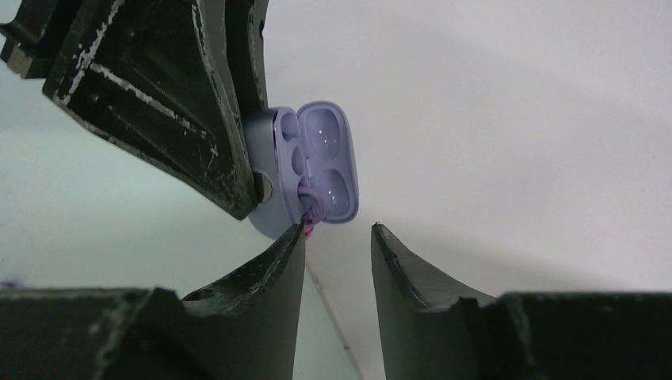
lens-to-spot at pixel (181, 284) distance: 472 millimetres
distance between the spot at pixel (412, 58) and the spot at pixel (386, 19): 85 millimetres
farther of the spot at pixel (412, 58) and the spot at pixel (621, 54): the spot at pixel (412, 58)
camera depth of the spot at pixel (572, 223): 470 millimetres
